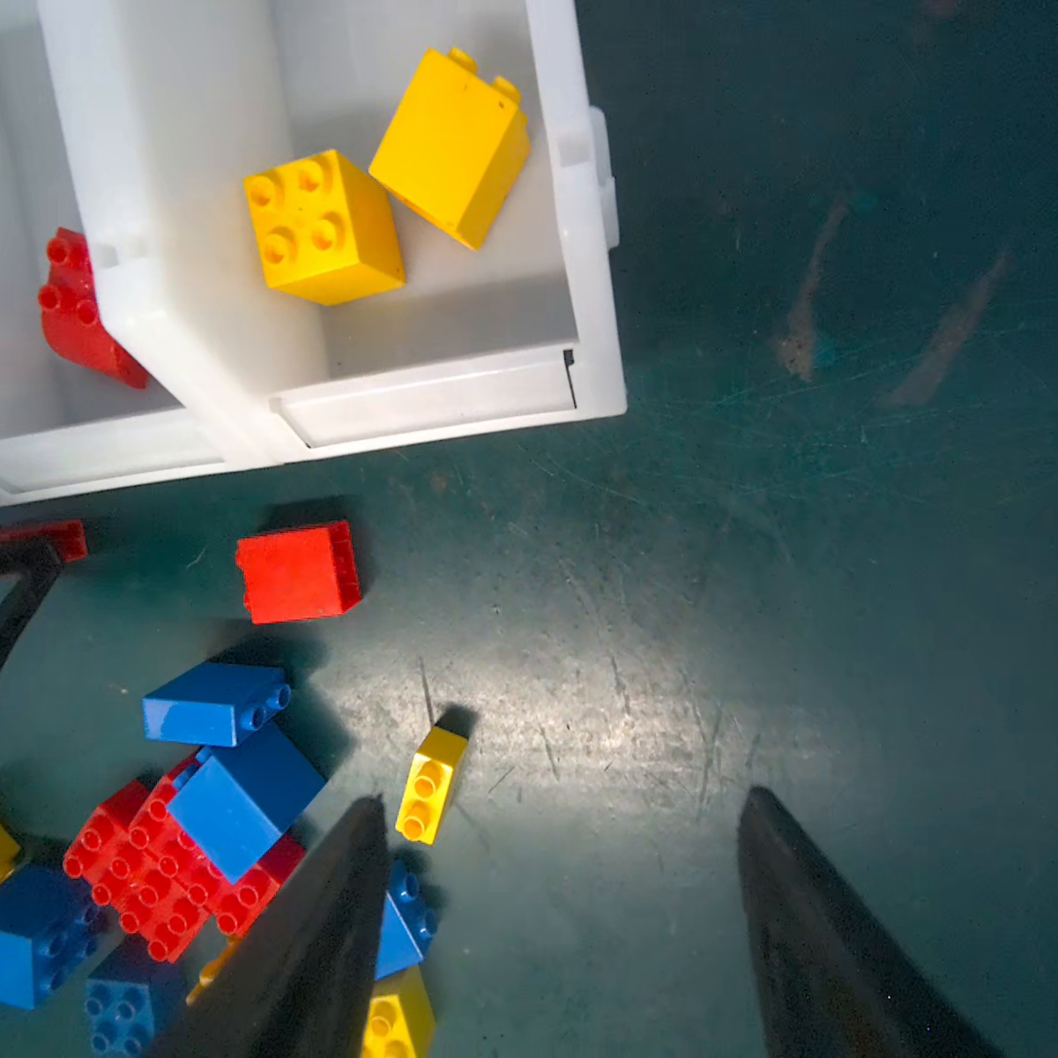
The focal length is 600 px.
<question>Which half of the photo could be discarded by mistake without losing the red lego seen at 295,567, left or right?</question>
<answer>right</answer>
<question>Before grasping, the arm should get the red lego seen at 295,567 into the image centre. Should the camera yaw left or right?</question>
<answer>left</answer>
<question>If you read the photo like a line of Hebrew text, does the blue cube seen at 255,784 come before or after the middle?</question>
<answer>after</answer>
